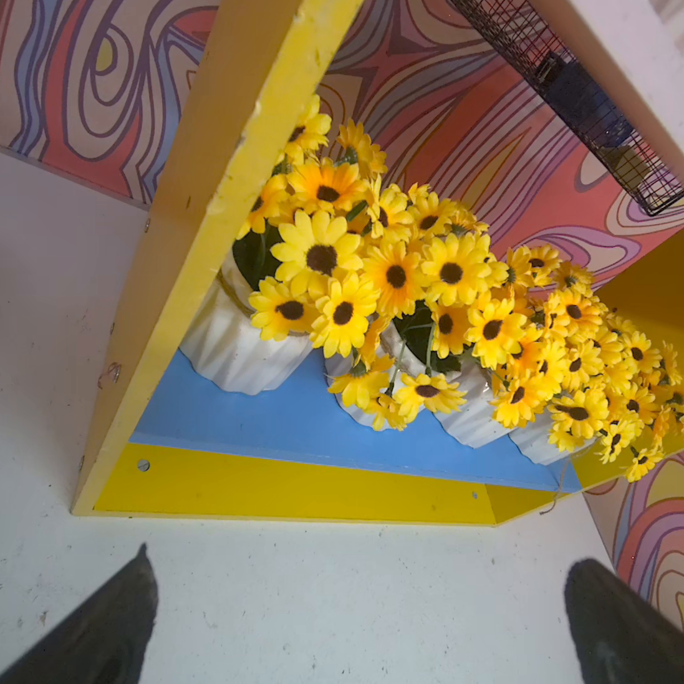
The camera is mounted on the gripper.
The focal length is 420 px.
(1) gripper to the blue board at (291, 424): go left or go right?
Solution: left
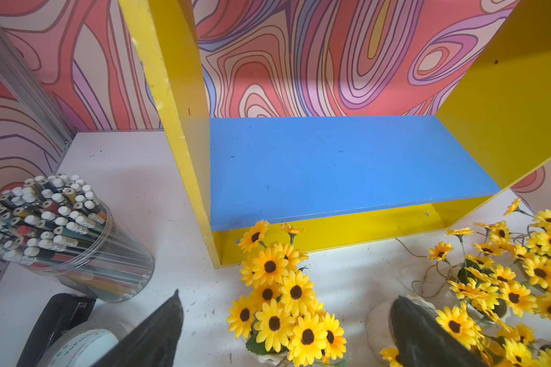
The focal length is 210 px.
(2) gripper to the tape roll: go left or go right?
Solution: left
